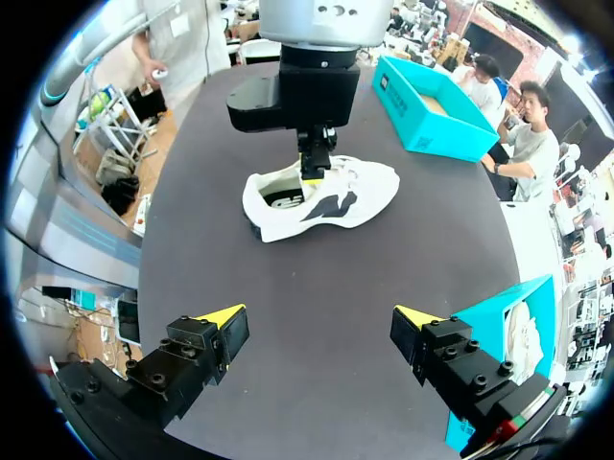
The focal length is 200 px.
**Question:** the depth at the surface at [462, 332]?
A: 6 cm
B: 4 cm
**Answer:** A

**Question:** Is the surface at [198, 307] out past 20 cm from the camera?
A: Yes
B: No
**Answer:** A

**Question:** The surface at [249, 157] — depth?
A: 9 cm
B: 89 cm
C: 41 cm
D: 19 cm
**Answer:** C

